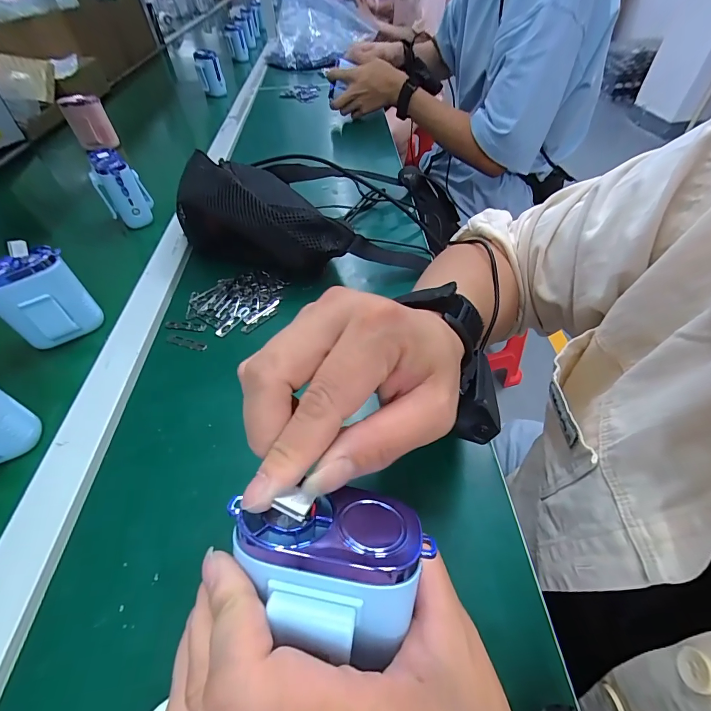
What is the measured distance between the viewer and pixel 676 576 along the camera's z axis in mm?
162

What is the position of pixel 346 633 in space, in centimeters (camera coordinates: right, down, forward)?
(-0.3, 8.4, 11.0)

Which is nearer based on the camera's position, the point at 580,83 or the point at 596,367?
the point at 596,367

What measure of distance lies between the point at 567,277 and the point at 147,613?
0.350 metres

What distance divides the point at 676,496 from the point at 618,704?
129 mm

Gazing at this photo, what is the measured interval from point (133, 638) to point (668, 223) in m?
0.375

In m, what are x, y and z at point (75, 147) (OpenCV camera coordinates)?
(-0.638, -0.472, 0.826)

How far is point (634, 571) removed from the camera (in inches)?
7.00

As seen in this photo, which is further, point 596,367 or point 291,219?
point 291,219

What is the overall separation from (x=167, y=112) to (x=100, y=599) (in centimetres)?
133.4

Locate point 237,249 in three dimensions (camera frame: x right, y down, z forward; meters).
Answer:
(-0.141, -0.126, 0.431)

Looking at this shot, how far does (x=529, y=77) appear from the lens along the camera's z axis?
1.730ft

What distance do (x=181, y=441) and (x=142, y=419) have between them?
1.84 inches

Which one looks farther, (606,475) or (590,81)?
(590,81)

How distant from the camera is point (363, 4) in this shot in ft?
4.418

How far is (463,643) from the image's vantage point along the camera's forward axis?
0.417 ft

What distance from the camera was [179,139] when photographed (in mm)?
1215

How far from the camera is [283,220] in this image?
14.09 inches

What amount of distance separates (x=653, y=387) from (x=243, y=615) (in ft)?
0.714

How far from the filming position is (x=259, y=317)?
0.373 meters

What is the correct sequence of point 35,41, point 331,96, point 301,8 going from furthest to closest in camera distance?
point 301,8 > point 35,41 > point 331,96

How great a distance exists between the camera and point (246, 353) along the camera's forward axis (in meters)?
0.344

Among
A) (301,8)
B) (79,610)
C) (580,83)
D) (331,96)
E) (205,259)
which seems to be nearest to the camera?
(79,610)
